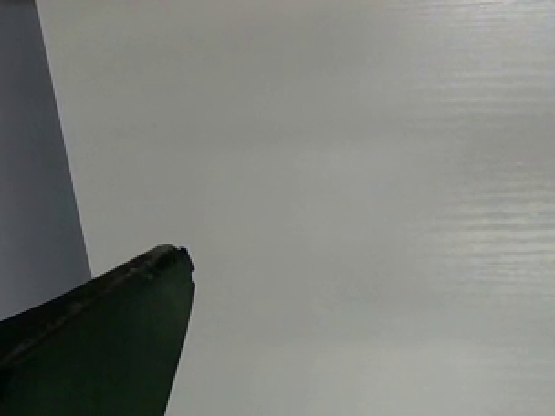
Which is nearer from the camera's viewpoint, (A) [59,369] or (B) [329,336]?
(A) [59,369]

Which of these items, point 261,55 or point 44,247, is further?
point 44,247

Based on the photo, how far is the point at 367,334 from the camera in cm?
29.9

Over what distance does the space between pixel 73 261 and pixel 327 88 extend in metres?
0.166

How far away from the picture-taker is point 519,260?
0.260 m

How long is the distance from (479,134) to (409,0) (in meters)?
0.055

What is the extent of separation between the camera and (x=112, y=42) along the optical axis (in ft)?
1.030

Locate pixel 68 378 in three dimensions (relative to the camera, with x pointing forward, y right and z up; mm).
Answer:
(107, -28, -24)

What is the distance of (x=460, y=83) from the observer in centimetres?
25.1

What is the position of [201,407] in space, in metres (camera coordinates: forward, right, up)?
(0.351, -0.034, -0.094)

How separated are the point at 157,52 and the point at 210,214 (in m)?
0.071

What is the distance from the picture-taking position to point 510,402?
10.93 inches

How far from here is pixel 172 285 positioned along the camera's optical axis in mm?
149

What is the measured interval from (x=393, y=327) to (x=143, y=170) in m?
0.128

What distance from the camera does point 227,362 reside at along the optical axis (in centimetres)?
33.6

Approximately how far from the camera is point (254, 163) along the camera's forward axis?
30.0cm

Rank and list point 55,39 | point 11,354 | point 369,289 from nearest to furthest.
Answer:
point 11,354 < point 369,289 < point 55,39

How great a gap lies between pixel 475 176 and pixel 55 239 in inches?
8.27

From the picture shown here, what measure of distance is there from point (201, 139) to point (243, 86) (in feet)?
0.102

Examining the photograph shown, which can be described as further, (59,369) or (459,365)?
(459,365)

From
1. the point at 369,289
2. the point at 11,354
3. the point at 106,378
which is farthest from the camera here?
the point at 369,289

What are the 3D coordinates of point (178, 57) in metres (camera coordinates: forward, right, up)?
(0.302, -0.040, 0.062)

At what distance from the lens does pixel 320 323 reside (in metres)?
0.307
